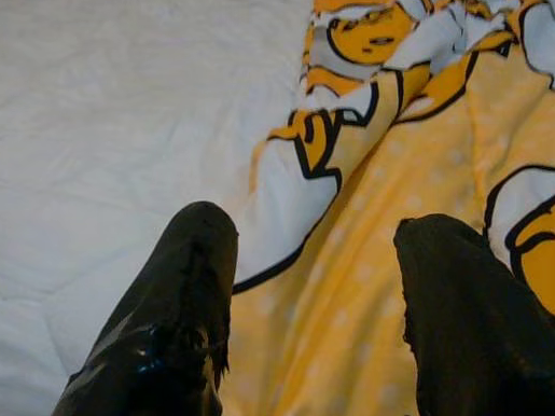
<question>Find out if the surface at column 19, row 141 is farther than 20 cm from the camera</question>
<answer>Yep.</answer>
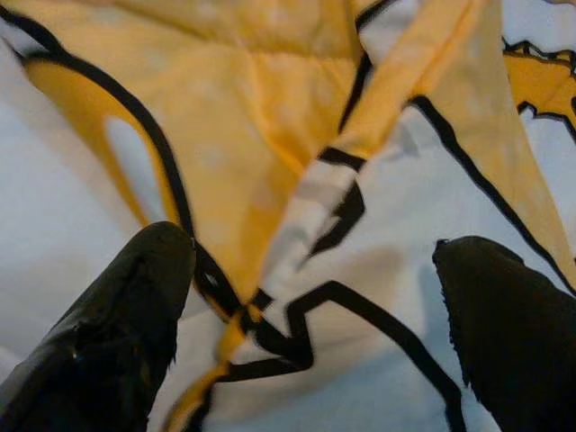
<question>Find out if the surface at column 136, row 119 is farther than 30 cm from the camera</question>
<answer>Nope.</answer>
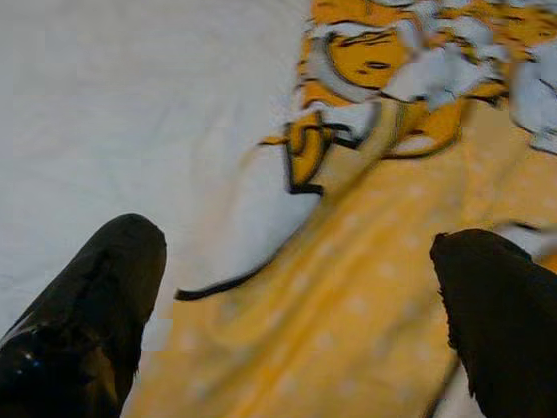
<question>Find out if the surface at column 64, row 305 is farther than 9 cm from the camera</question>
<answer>Nope.</answer>
